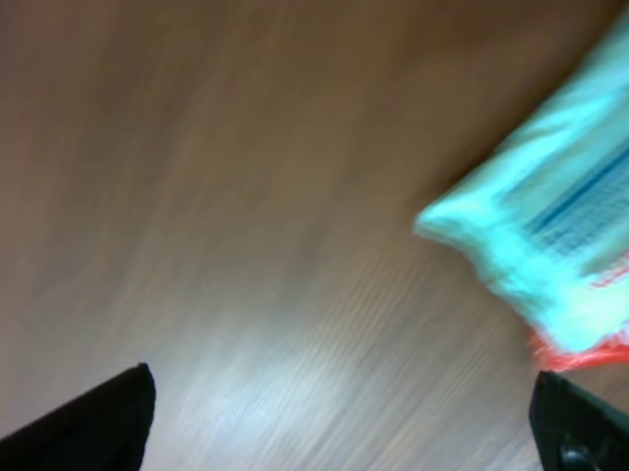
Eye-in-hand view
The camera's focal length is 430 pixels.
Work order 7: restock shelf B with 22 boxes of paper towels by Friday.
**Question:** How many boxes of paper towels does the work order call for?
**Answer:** The work order calls for 22 boxes of paper towels.

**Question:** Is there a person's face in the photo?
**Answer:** No, there isn't.

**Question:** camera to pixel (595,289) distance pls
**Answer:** 15.6 centimeters.

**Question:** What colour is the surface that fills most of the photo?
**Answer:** Brown.

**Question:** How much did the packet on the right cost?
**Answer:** The photo can't tell me what the packet cost.

